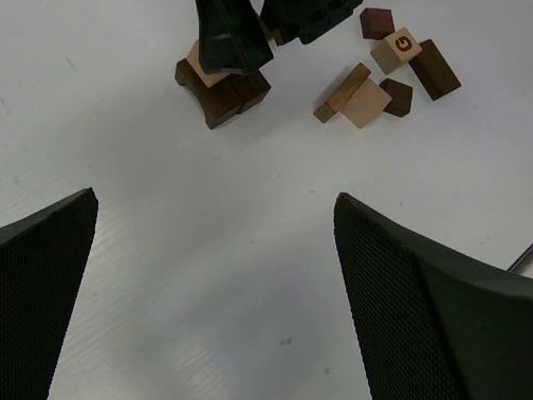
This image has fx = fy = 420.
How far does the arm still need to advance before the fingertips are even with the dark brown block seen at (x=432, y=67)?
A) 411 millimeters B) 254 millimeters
B)
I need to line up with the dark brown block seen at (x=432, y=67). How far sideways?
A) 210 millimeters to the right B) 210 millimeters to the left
A)
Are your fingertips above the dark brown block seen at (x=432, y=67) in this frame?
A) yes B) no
B)
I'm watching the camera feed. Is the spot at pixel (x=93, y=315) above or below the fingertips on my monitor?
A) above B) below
B)
